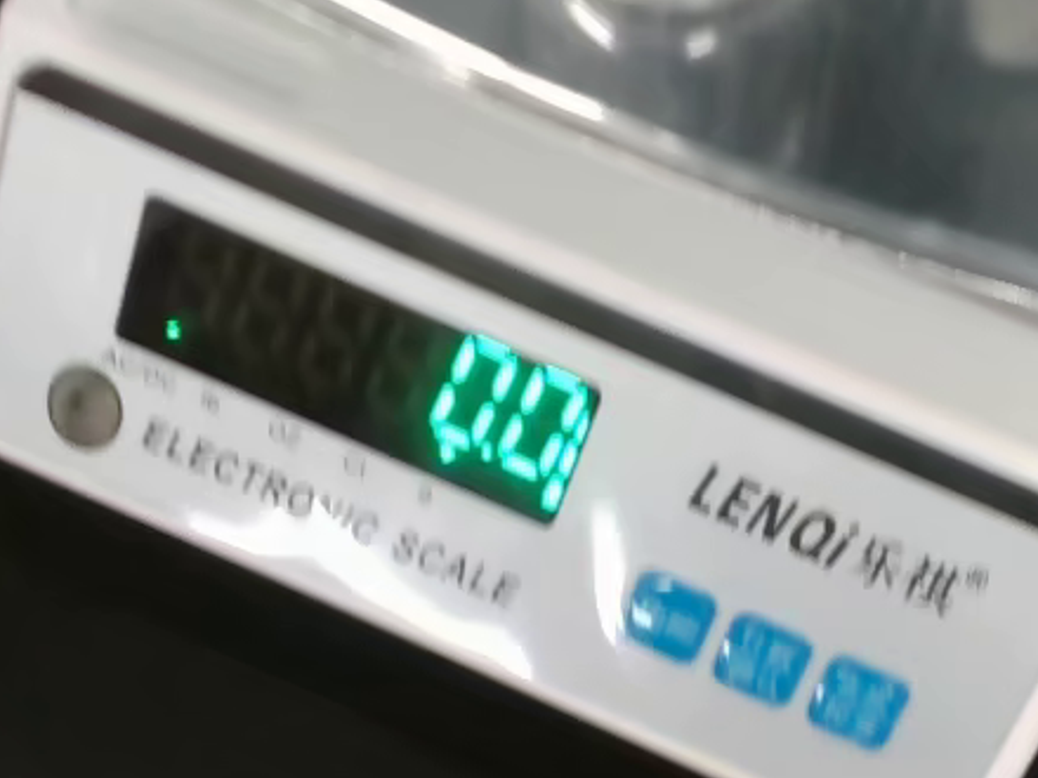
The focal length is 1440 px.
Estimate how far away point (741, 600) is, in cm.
22.4
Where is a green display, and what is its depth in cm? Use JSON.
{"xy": [425, 392], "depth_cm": 22.5}
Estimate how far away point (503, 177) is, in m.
0.214
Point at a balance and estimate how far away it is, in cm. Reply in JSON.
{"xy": [697, 305], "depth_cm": 21.3}
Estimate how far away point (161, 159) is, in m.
0.221
